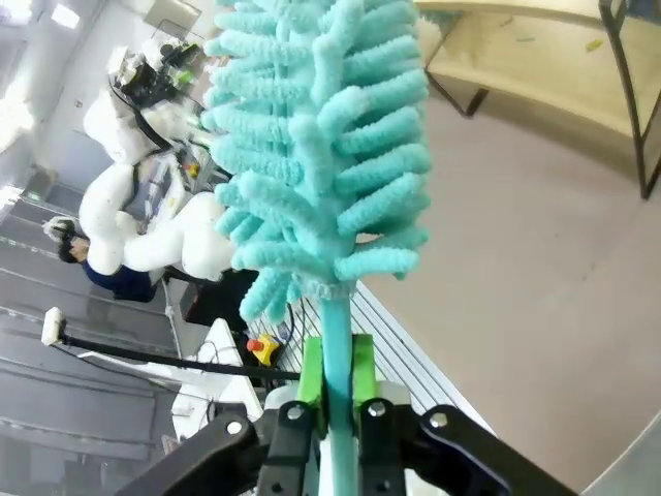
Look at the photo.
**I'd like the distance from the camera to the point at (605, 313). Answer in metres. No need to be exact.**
0.42 m.

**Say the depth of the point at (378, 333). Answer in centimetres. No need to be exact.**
73 cm.

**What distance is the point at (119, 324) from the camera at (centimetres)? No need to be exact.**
379 cm.

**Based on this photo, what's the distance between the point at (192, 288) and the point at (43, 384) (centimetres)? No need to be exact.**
201 cm.

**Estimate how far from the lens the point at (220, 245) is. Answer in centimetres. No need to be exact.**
97 cm.

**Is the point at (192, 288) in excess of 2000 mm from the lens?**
Yes.

